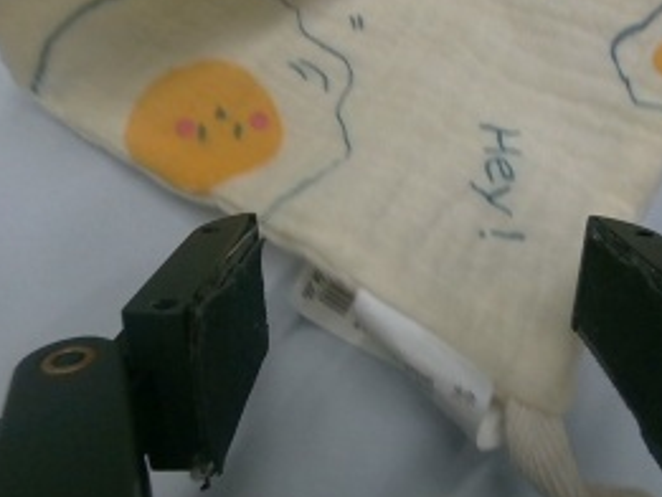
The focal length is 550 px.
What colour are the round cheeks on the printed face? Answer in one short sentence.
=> The cheeks are pink.
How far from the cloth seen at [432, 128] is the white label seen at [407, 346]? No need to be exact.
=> 53 mm
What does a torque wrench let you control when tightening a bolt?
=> How much turning force is applied
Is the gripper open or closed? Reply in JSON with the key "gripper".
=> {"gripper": "open"}
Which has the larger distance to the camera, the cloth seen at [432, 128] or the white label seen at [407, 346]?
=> The cloth
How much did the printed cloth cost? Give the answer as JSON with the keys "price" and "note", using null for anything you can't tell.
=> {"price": null, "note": "The photo doesn't show what the cloth cost, so I can't tell."}
